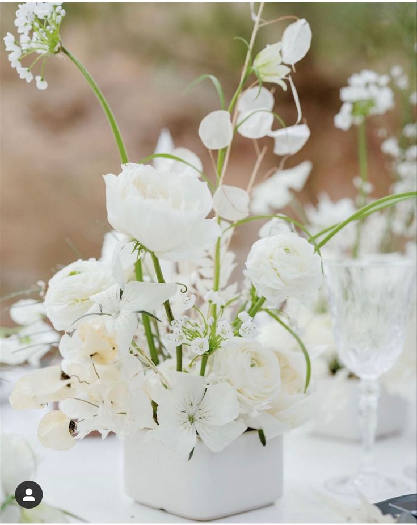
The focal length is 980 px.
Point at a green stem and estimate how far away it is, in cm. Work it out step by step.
Pixel: (363, 179)
Opposite edges: (356, 256), (364, 118)
Size in pixels = √((364 - 356)² + (256 - 118)²) = 138 px
Physical size ≈ 15.9 cm
Distance = focal length × physical size / size in pixels = 980 × 15.9 / 138 = 112.9 cm
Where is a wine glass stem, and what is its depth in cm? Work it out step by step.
Pixel: (369, 423)
Opposite edges: (367, 473), (369, 380)
Size in pixels = √((369 - 367)² + (473 - 380)²) = 93 px
Physical size ≈ 8.3 cm
Distance = focal length × physical size / size in pixels = 980 × 8.3 / 93 = 87.5 cm
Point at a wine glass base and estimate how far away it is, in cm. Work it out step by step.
Pixel: (367, 487)
Opposite edges: (324, 485), (408, 488)
Size in pixels = √((408 - 324)² + (488 - 485)²) = 84 px
Physical size ≈ 7.3 cm
Distance = focal length × physical size / size in pixels = 980 × 7.3 / 84 = 85.2 cm
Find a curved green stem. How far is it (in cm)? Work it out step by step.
Pixel: (103, 105)
Opposite edges: (62, 46), (127, 160)
Size in pixels = √((127 - 62)² + (160 - 46)²) = 131 px
Physical size ≈ 10.0 cm
Distance = focal length × physical size / size in pixels = 980 × 10.0 / 131 = 74.8 cm
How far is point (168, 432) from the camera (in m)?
0.715
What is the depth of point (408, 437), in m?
1.025
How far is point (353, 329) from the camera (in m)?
0.878
